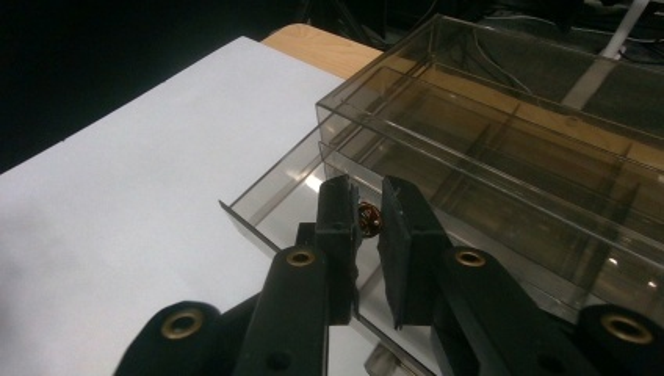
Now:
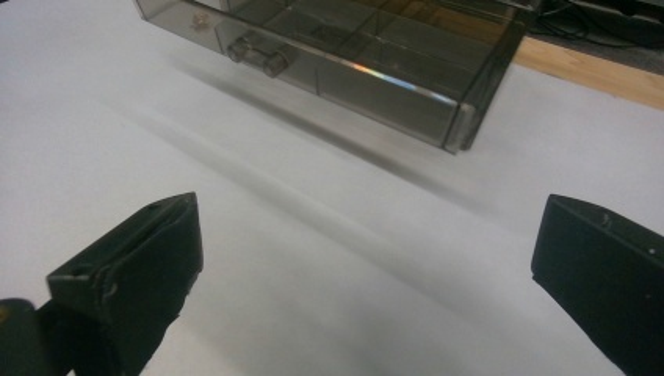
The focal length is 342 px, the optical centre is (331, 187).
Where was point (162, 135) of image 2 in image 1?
hidden
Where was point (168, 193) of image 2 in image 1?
out of view
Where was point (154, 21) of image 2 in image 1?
[253, 241]
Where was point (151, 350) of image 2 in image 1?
on the gripper
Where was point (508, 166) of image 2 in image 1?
out of view
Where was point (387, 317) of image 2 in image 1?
out of view
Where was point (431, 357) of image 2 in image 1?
out of view
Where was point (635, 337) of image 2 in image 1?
on the gripper
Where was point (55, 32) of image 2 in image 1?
[143, 164]
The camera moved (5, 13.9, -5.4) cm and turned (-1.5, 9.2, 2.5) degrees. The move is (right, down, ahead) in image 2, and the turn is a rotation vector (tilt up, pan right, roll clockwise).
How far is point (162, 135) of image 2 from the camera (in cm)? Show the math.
In image 1: hidden, so can't triangulate
Depth by eye ≈ 26.2 cm
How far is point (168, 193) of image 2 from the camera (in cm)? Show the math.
In image 1: out of view, so can't triangulate
Depth by eye ≈ 23.0 cm
